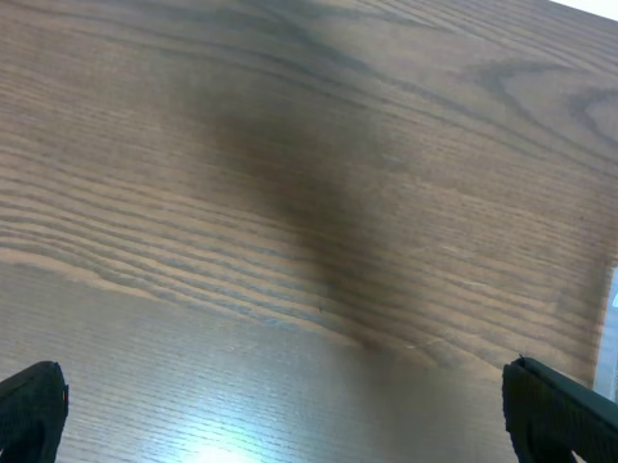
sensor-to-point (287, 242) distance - 32.5 cm
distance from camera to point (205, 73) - 34.1 cm
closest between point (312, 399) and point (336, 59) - point (312, 399)
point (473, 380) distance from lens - 32.6 cm
